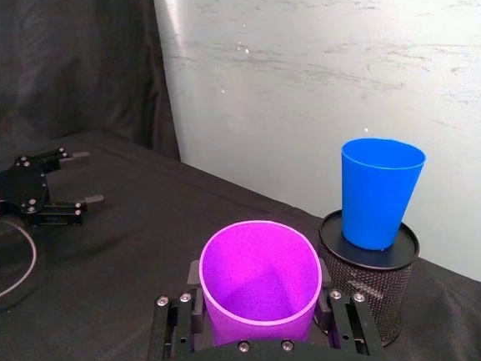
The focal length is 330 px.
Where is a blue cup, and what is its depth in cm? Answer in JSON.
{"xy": [381, 169], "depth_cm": 23.9}
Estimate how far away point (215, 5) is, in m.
0.845
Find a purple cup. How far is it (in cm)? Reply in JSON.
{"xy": [259, 267], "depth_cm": 16.5}
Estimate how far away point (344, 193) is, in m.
0.278
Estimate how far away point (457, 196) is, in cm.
63.3
